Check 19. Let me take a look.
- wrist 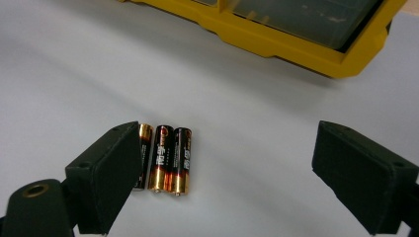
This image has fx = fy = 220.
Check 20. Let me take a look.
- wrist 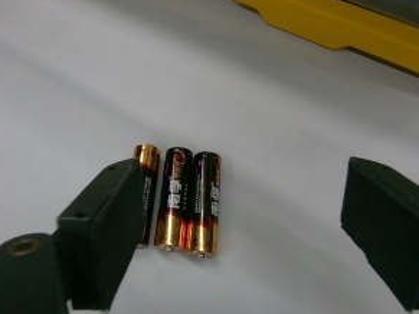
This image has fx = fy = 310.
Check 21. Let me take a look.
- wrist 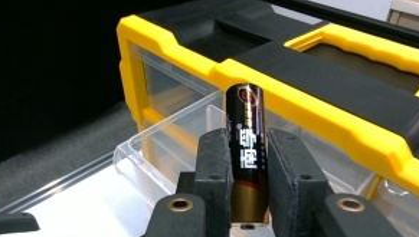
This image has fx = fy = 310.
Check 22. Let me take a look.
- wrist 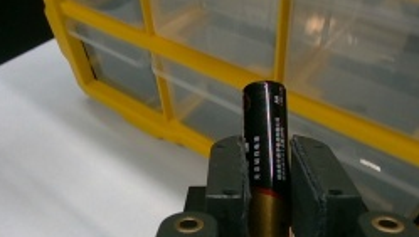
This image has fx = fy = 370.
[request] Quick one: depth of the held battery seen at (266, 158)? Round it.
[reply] 9 centimeters
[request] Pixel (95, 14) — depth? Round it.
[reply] 34 centimeters
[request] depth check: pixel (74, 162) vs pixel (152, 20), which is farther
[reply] pixel (74, 162)
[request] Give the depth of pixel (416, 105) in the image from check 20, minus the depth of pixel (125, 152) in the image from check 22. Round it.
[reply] -20 centimeters
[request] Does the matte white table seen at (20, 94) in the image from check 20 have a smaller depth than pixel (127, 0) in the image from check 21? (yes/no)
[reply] yes
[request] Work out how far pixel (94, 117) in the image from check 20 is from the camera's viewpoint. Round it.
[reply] 18 centimeters
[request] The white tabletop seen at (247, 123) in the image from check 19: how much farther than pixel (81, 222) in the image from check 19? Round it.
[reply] 11 centimeters
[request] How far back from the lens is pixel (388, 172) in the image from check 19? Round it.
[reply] 6 centimeters
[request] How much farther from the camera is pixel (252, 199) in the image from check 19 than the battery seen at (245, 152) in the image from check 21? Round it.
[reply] 4 centimeters
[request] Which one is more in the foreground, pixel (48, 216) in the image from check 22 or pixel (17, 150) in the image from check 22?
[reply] pixel (48, 216) in the image from check 22
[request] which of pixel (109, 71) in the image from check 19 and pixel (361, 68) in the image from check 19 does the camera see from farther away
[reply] pixel (109, 71) in the image from check 19
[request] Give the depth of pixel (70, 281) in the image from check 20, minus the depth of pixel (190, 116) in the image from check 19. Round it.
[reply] -12 centimeters
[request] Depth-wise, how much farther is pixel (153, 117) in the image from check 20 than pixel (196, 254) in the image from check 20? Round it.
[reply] 4 centimeters
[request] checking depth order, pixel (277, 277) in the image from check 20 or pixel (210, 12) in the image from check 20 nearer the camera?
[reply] pixel (277, 277) in the image from check 20
